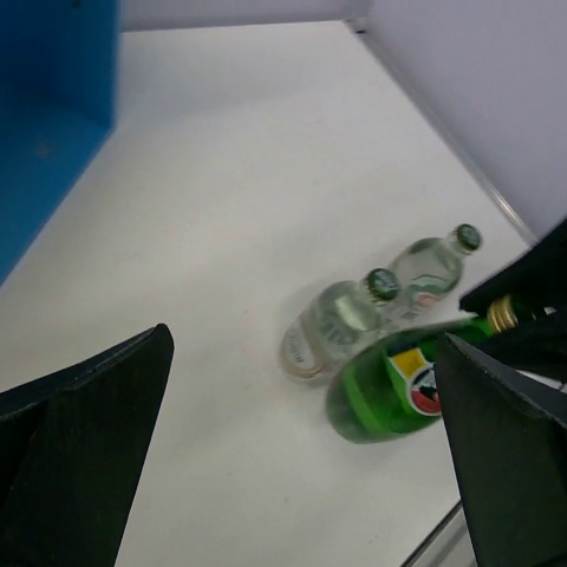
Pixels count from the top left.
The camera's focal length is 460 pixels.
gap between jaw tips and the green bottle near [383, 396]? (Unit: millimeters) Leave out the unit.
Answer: 163
